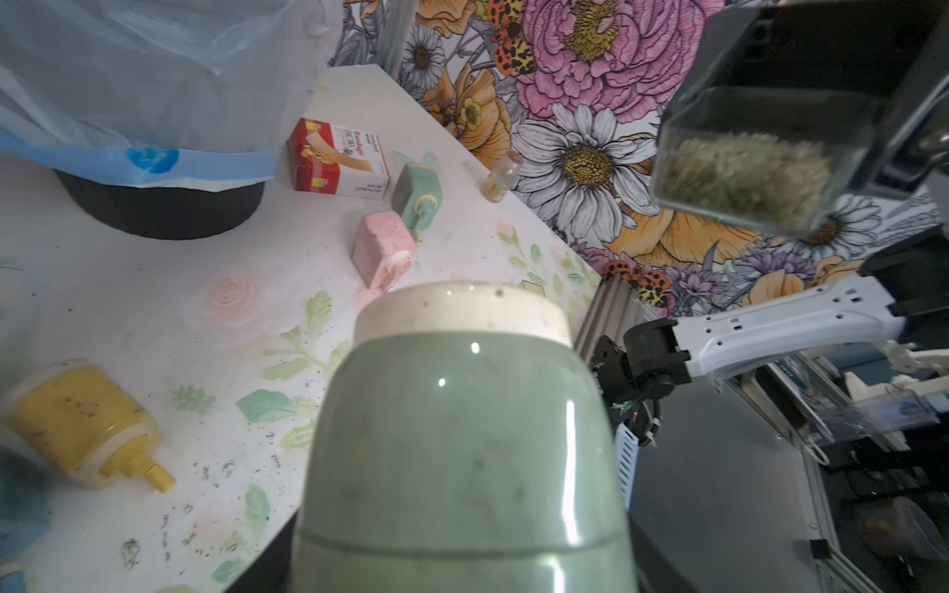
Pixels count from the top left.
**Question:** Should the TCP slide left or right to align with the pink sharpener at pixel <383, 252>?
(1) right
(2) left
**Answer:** 2

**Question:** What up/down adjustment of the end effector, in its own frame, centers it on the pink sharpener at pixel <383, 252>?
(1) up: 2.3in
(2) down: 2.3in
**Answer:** 2

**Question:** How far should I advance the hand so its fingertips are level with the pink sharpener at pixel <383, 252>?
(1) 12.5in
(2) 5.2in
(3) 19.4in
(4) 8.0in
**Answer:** 1

